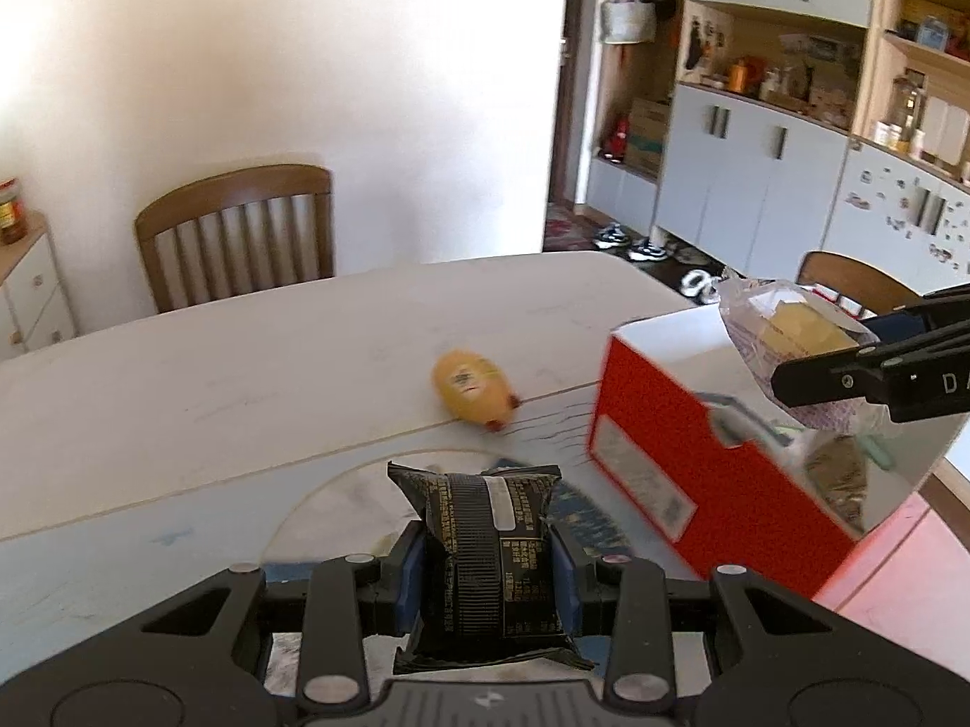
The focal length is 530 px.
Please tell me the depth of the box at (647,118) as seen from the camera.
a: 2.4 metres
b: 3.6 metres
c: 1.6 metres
a: 2.4 metres
